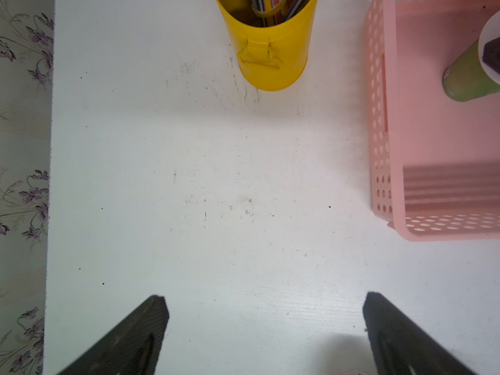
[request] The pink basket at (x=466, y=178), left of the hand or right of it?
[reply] For the pink basket at (x=466, y=178), it's right.
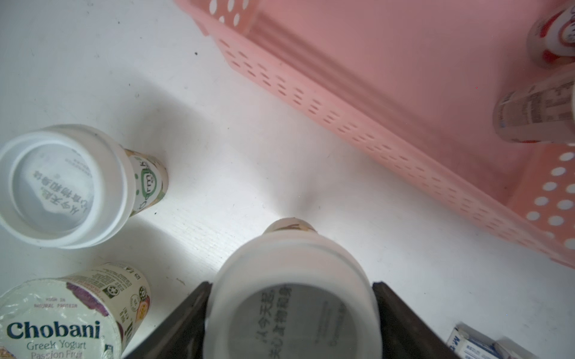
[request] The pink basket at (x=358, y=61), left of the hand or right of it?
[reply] For the pink basket at (x=358, y=61), it's right.
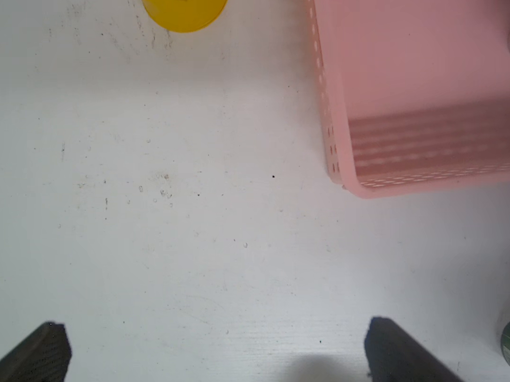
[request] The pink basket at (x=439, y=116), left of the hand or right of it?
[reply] For the pink basket at (x=439, y=116), it's right.
